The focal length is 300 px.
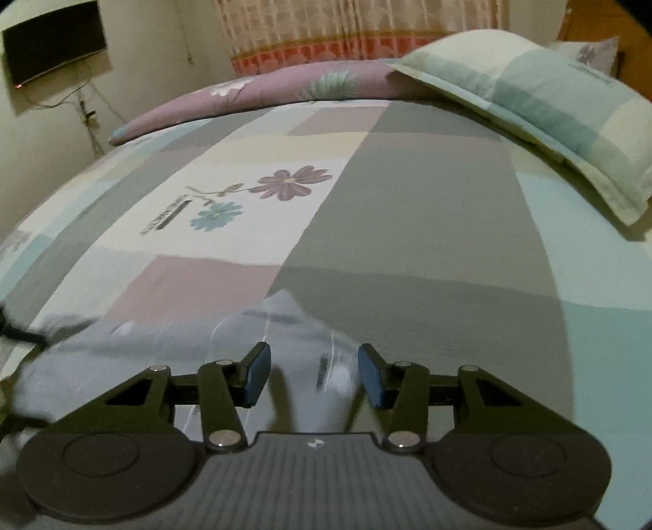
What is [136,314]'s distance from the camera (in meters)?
0.261

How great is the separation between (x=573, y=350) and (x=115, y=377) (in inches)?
13.16

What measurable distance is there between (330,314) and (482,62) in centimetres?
59.0

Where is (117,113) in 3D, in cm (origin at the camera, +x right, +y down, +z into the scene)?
(-137.3, -115.0, 151.2)

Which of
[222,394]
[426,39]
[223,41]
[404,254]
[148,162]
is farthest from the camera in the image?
[223,41]

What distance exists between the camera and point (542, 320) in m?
0.180

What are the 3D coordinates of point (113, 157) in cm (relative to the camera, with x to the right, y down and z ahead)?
(-76.2, -46.1, 88.1)

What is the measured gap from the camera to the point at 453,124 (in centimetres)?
49.1

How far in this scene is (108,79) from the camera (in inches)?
52.98

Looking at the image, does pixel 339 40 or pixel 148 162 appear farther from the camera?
pixel 339 40

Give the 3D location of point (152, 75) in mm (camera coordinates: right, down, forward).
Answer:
(-1261, -1577, 1673)

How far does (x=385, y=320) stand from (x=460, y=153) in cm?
32.9

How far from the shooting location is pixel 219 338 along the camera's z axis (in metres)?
0.198

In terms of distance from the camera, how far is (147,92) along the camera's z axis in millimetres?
1692

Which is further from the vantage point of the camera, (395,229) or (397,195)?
(397,195)

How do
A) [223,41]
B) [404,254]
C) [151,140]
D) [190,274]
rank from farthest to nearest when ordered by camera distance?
[223,41] > [151,140] > [190,274] > [404,254]

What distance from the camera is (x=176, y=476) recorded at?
41mm

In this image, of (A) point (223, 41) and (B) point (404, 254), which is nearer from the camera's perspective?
(B) point (404, 254)

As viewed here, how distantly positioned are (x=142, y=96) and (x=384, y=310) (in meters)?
2.407

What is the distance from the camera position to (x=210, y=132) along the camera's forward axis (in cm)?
72.2

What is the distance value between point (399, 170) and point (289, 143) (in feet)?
0.792

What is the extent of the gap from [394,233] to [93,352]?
11.56 inches

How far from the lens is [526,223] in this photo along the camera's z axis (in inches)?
10.30
